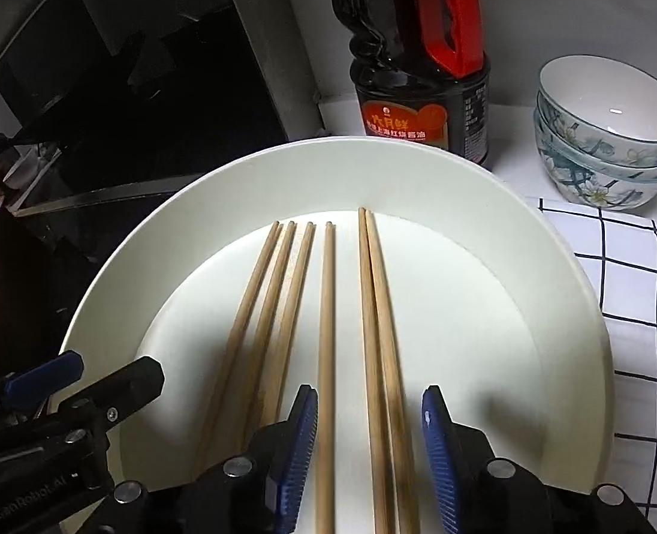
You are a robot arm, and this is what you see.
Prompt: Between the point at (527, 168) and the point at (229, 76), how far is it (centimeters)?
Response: It comes to 26.3 centimeters.

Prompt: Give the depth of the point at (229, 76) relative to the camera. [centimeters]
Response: Around 27.5 centimeters.

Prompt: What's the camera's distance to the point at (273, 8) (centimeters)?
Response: 26.0 centimeters from the camera.

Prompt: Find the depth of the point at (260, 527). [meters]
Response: It's about 0.057 meters away.

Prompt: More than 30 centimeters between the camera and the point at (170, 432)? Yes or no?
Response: no

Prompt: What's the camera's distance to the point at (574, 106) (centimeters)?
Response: Maybe 18.9 centimeters.

